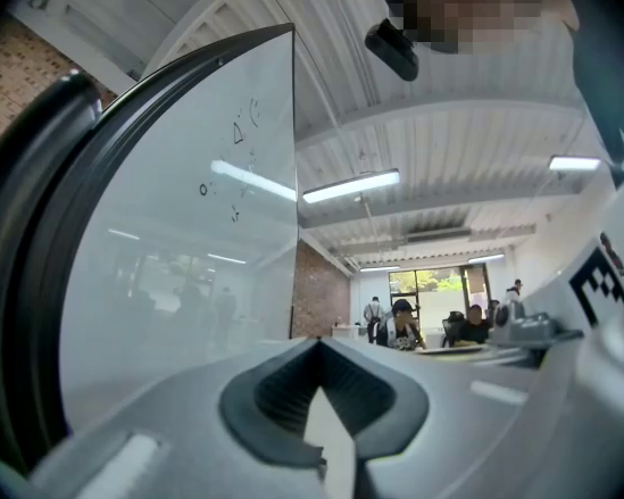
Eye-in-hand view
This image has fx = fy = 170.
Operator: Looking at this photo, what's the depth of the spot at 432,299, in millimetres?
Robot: Around 3662 mm
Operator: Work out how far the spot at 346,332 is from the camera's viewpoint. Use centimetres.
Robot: Around 294 cm
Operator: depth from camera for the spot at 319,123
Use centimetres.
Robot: Around 138 cm
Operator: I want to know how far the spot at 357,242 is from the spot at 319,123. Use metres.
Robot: Around 2.55 m
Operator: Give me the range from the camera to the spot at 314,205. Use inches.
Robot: Around 101 in
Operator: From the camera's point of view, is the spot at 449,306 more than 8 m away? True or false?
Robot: False
